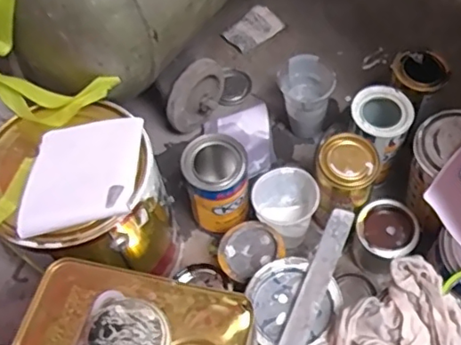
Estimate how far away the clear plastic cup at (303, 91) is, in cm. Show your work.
Endpoints: (306, 54), (306, 139)
Physical size ~ 11.8 cm
Size in the image = 139 - 54 = 85 px
Focal length ~ 560 px
Depth = focal length * physical size / size in the image = 560 * 11.8 / 85 = 77.7 cm
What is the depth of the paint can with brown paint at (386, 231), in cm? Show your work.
Endpoints: (385, 198), (385, 273)
Physical size ~ 9.2 cm
Size in the image = 273 - 198 = 75 px
Depth = focal length * physical size / size in the image = 560 * 9.2 / 75 = 68.7 cm
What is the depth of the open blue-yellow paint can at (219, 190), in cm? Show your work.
Endpoints: (214, 133), (214, 234)
Physical size ~ 12.2 cm
Size in the image = 234 - 133 = 101 px
Depth = focal length * physical size / size in the image = 560 * 12.2 / 101 = 67.6 cm
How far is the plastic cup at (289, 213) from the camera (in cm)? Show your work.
Endpoints: (287, 166), (287, 249)
Physical size ~ 10.1 cm
Size in the image = 249 - 166 = 83 px
Depth = focal length * physical size / size in the image = 560 * 10.1 / 83 = 68.1 cm
